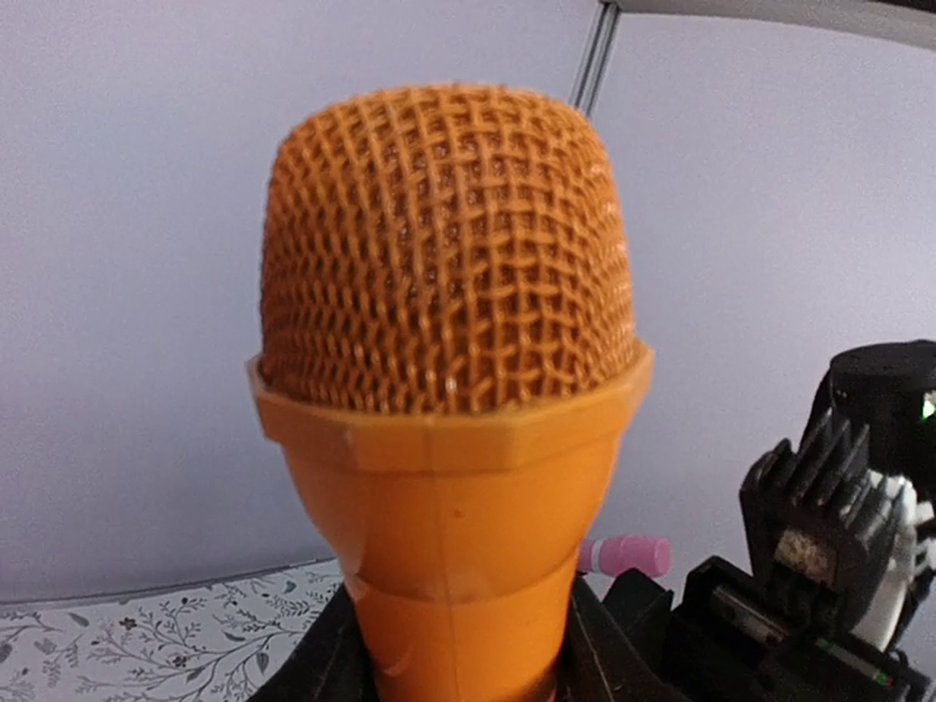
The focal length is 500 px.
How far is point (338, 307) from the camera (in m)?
0.050
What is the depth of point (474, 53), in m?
0.560
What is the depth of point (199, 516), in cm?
49.9
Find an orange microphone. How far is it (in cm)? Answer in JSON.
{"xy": [454, 369], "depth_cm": 4.8}
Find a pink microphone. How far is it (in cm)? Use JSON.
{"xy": [612, 556], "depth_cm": 41.5}
